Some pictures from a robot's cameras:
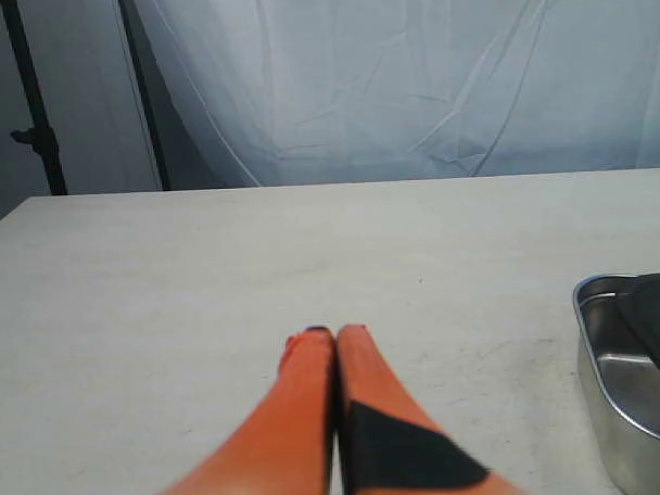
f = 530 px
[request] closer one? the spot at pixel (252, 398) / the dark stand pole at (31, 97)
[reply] The spot at pixel (252, 398)
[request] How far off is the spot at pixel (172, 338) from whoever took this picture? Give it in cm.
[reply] Approximately 43 cm
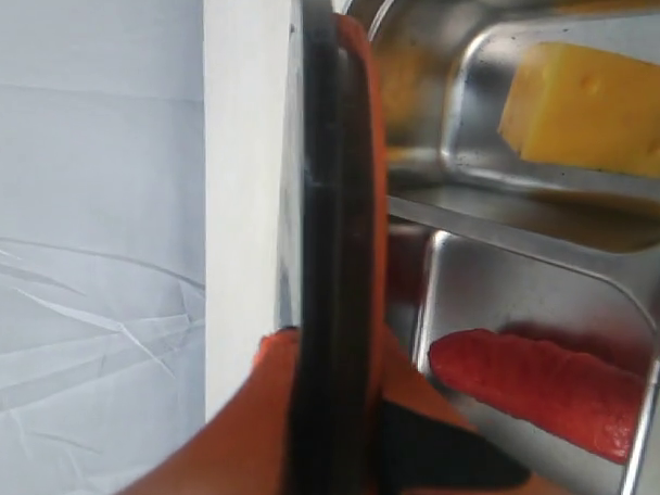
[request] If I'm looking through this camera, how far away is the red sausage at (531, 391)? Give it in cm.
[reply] Approximately 19 cm
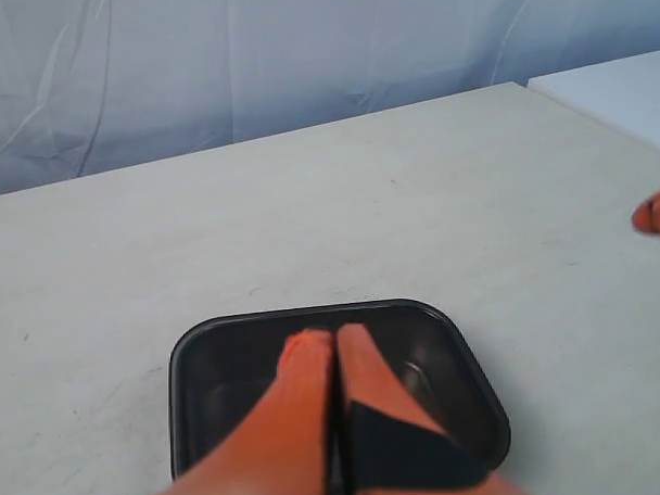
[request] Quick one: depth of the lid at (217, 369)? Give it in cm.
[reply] Approximately 43 cm
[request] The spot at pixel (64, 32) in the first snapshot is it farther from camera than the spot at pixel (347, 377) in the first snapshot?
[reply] Yes
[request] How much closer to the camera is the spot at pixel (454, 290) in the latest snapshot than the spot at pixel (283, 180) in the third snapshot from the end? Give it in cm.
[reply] 18 cm
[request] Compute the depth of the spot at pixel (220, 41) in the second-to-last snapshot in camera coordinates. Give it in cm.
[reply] Approximately 49 cm
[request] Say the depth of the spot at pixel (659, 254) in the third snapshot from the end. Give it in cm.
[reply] Approximately 50 cm
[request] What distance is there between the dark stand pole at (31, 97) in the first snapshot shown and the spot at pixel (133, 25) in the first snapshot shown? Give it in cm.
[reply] Approximately 25 cm
